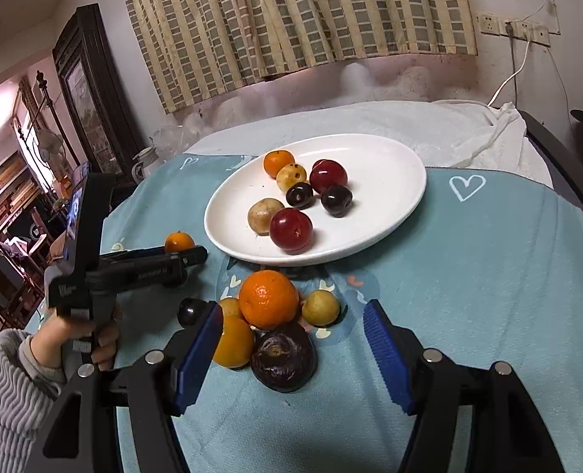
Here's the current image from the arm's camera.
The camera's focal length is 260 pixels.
- pixel (209, 60) to pixel (343, 456) depth separation (cm): 86.4
- real distance pixel (150, 62) to pixel (343, 456) (cm): 154.6
- closer: pixel (238, 62) or pixel (408, 155): pixel (408, 155)
- straight-line distance pixel (408, 155) to pixel (238, 62) (cm): 92.4
- line length pixel (209, 60) to pixel (475, 343) (cm): 132.5
- range to pixel (150, 62) (cm): 97.6
- estimated depth of pixel (475, 343) (cm): 12.1
